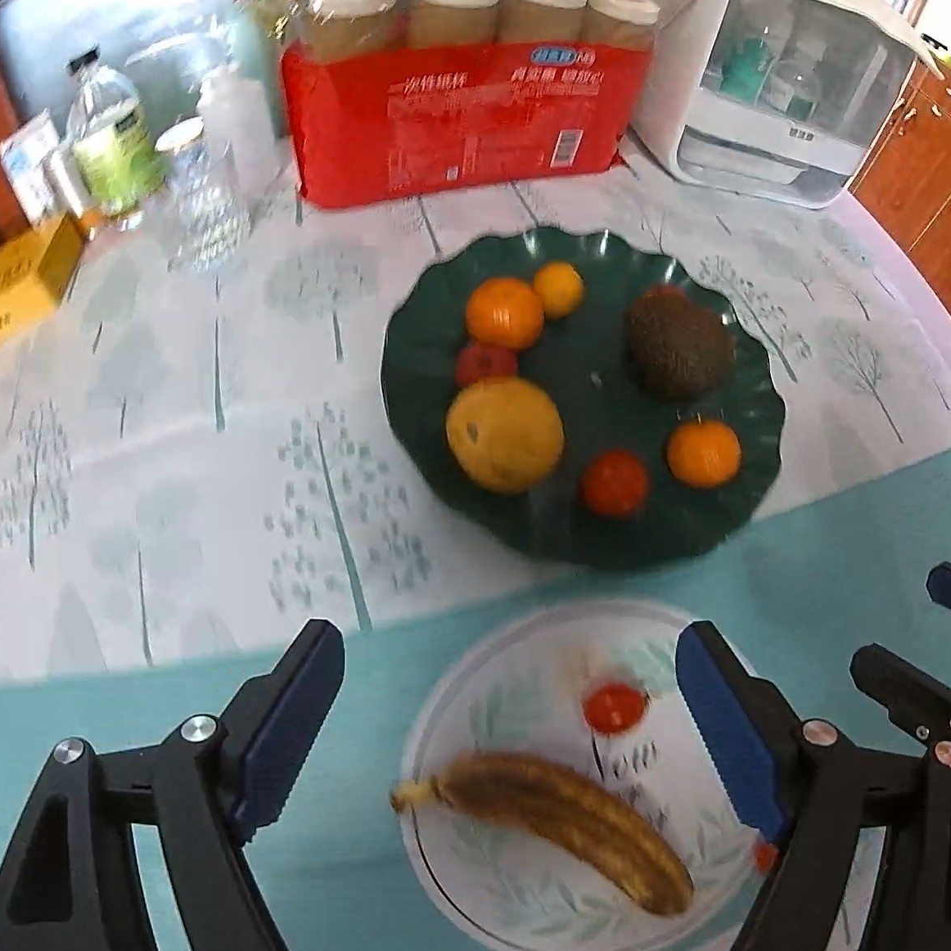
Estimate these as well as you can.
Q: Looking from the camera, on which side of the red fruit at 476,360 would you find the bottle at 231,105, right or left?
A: Left.
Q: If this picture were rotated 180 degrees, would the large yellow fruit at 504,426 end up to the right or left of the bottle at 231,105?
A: Left.
